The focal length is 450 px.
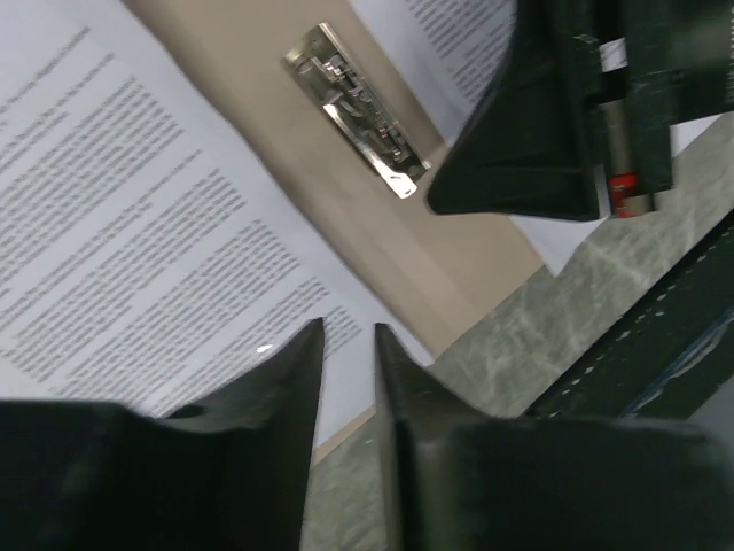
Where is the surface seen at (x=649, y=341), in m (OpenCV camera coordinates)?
(0.223, 0.050, 0.350)

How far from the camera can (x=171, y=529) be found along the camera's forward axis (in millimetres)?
48

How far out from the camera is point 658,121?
133 mm

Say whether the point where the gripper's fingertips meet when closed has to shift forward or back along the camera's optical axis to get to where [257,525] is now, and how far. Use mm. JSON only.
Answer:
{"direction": "back", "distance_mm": 75}

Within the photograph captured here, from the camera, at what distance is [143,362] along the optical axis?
26.6 cm

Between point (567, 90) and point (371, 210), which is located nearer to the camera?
point (567, 90)

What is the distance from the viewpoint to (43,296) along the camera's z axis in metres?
0.241

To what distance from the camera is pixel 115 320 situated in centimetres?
25.4

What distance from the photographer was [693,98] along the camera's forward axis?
0.448 ft

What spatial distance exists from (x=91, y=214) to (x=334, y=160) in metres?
0.133

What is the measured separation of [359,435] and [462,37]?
10.33 inches

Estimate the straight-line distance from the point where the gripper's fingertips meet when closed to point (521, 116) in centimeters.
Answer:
10.3

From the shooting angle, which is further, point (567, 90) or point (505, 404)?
point (505, 404)

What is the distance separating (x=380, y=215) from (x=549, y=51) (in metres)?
0.142

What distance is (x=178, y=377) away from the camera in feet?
0.895

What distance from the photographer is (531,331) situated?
323mm

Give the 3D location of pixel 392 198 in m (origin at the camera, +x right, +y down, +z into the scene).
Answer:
(0.016, -0.048, 0.269)

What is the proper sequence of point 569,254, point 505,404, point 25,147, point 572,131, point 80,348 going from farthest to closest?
1. point 505,404
2. point 569,254
3. point 80,348
4. point 25,147
5. point 572,131

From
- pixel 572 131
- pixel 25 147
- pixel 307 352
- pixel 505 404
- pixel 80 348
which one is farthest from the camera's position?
pixel 505 404

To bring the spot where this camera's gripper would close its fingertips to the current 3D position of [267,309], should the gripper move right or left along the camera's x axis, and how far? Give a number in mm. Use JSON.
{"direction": "left", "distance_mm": 53}

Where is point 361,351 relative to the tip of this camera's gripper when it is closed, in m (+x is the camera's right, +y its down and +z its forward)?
(0.003, 0.031, 0.146)

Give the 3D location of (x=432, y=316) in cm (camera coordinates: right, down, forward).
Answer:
(4.5, 2.5, 30.0)

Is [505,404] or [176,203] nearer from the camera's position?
[176,203]

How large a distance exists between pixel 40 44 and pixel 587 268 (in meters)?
0.345

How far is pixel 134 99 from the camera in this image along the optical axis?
0.224 meters

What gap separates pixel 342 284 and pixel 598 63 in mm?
181

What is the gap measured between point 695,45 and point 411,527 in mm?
148
